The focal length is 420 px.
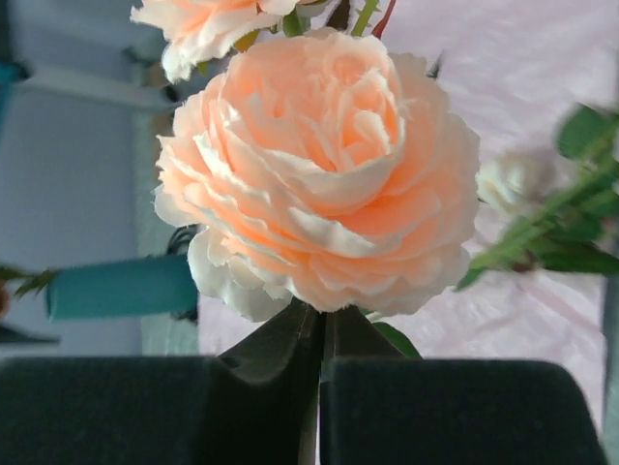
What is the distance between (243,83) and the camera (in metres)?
0.094

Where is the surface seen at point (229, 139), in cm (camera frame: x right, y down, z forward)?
(-1.6, -1.9, 8.9)

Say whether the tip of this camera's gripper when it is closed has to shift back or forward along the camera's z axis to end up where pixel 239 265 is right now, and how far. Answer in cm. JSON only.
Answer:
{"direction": "back", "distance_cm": 5.0}

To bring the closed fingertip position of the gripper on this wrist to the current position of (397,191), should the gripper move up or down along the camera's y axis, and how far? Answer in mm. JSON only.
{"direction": "up", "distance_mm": 27}

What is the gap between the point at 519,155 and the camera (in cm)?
28.7

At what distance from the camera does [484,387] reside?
0.101 ft

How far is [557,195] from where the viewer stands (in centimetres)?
26.9

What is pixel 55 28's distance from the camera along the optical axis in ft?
2.835

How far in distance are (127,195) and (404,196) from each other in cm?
98.0

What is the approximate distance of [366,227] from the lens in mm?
88

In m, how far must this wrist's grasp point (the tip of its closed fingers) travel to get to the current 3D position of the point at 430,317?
0.256

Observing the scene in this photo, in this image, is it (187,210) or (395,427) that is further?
(187,210)

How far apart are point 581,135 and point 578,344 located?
0.145 m

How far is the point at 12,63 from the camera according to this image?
349 mm

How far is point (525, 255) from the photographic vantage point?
0.292 m

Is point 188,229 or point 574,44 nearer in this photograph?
point 574,44

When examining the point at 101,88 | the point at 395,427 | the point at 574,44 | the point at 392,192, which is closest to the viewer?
the point at 395,427

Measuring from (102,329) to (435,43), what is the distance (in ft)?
2.938

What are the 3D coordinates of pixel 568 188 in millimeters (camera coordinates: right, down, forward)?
(171, -29, 262)

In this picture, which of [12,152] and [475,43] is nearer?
[475,43]

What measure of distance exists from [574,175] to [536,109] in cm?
5.8

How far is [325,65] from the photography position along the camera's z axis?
96 millimetres

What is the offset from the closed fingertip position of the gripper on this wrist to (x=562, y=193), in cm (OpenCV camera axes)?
(16.2, -4.4, 11.6)

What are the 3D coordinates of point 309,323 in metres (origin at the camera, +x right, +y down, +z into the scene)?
(0.000, 0.021, 0.098)

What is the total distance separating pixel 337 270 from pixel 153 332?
910 mm

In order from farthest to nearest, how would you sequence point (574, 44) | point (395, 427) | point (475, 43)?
1. point (475, 43)
2. point (574, 44)
3. point (395, 427)

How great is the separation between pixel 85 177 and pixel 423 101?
0.966 meters
